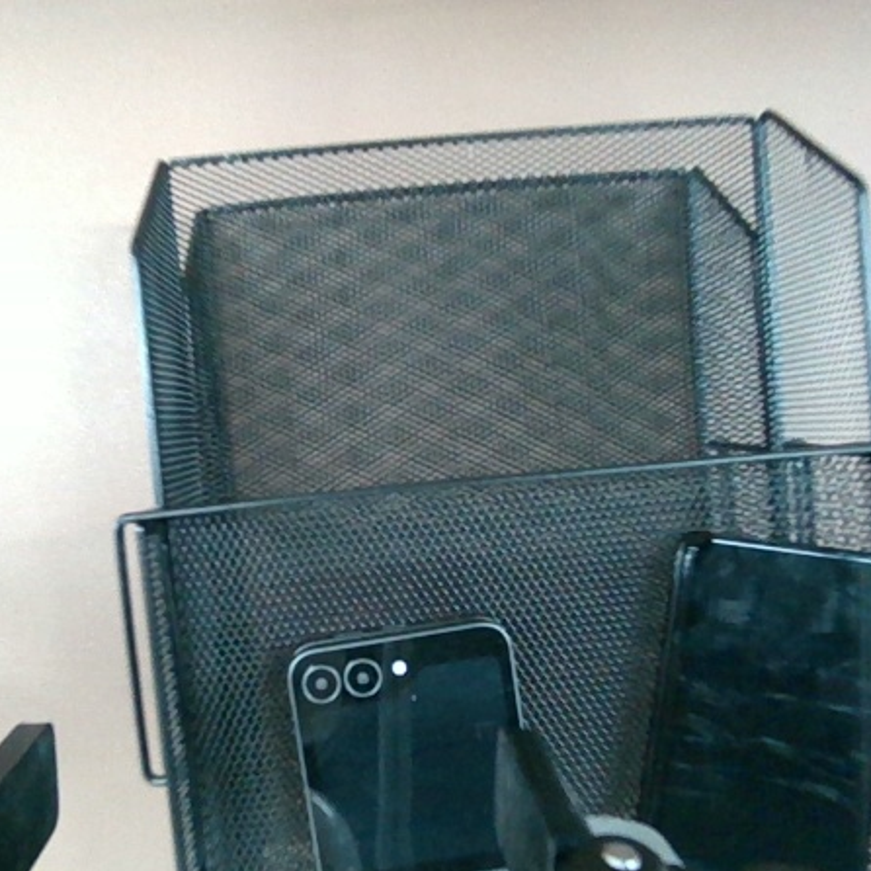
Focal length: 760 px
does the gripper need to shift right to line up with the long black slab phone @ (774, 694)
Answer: yes
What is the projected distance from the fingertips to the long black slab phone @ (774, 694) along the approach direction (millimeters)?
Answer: approx. 73 mm
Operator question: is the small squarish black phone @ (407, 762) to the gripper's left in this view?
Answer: no
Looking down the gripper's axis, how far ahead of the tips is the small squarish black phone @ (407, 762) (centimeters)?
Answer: approx. 7.6 cm
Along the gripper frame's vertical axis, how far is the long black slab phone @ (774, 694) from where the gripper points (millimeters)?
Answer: 20 mm down
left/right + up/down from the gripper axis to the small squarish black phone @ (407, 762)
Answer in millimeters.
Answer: 36 mm to the right and 44 mm down
